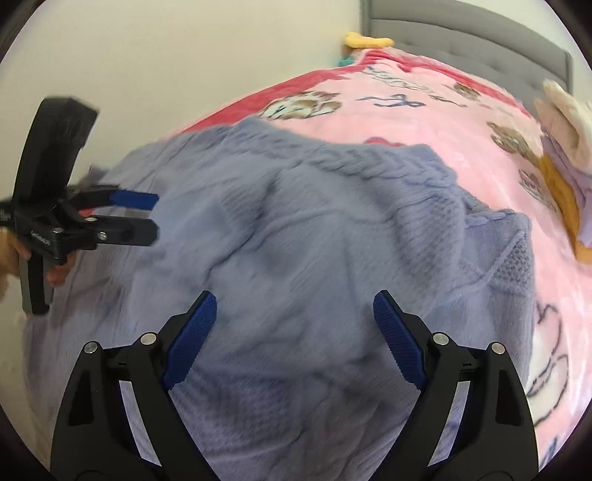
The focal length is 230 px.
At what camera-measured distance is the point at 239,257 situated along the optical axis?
0.158m

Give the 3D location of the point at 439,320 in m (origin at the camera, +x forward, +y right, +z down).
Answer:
(0.119, 0.095, 0.057)

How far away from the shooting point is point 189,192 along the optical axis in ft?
0.668

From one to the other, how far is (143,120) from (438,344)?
2.647ft

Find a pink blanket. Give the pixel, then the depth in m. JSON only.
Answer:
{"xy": [425, 107], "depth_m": 0.432}

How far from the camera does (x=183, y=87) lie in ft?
1.879

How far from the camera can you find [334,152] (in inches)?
8.71

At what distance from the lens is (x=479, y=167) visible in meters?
0.256

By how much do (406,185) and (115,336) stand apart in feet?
0.930

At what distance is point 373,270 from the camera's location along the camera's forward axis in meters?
0.149

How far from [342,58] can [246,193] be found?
142.1 cm

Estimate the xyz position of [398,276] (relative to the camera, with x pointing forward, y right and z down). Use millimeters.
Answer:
(143, 71, 29)

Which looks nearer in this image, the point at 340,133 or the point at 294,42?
the point at 340,133

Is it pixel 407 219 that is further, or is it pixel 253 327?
pixel 407 219

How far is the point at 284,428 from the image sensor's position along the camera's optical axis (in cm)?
9.1

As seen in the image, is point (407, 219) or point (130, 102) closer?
point (407, 219)

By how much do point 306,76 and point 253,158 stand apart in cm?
64.2

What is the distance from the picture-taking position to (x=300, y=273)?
14.5 centimetres
